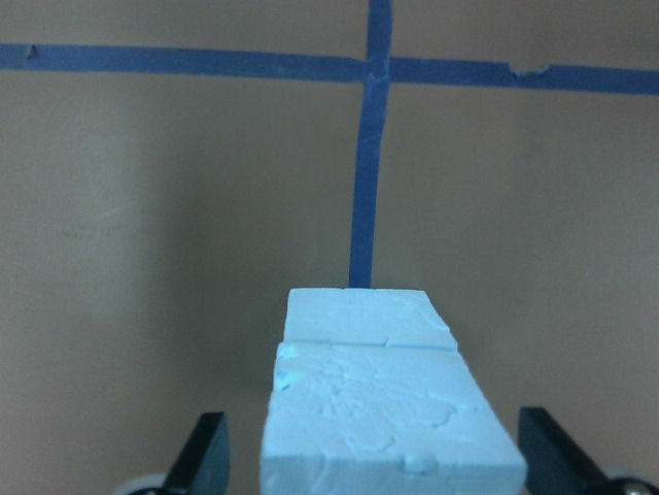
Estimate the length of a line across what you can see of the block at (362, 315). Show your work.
Real size ≈ 5.9 cm
Endpoints: (287, 312), (441, 320)
Apparent size = √((441 - 287)² + (320 - 312)²) = 154 px
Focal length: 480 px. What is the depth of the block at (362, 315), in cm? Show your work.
Depth = focal length × real size / apparent size = 480 × 5.9 / 154 = 18.4 cm
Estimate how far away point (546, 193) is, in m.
0.207
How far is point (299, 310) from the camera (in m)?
0.186
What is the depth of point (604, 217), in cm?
21.0
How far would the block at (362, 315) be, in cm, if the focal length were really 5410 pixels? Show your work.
Depth = focal length × real size / apparent size = 5410 × 5.9 / 154 = 207.3 cm
